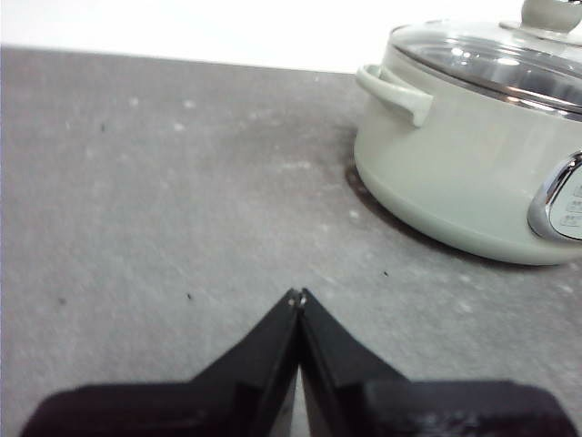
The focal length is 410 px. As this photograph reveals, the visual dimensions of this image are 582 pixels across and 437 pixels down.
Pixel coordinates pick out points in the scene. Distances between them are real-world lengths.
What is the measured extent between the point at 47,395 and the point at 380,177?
10.76 inches

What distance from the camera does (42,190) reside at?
1.067ft

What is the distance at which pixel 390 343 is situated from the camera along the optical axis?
0.864ft

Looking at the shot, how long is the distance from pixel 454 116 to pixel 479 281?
0.434 ft

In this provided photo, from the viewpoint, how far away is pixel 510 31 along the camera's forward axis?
0.333 m

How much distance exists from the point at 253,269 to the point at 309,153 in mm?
207

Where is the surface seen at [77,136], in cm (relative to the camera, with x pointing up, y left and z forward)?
(8.1, 21.4, 40.3)

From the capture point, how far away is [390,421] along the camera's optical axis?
0.171 feet

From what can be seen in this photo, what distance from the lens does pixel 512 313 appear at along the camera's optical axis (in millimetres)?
305

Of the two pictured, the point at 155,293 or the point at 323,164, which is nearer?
the point at 155,293

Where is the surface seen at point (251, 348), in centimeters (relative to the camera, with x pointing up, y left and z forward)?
(-2.9, 1.0, 9.2)

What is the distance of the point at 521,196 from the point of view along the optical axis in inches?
11.38

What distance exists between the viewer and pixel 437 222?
32.5 centimetres

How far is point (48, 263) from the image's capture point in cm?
26.7

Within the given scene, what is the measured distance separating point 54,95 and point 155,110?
0.365 ft

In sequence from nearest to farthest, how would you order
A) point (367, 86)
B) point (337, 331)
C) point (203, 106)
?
point (337, 331) < point (367, 86) < point (203, 106)

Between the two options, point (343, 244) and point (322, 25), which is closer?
point (343, 244)

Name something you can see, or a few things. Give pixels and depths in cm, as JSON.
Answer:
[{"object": "pot", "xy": [473, 164], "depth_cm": 29.2}]
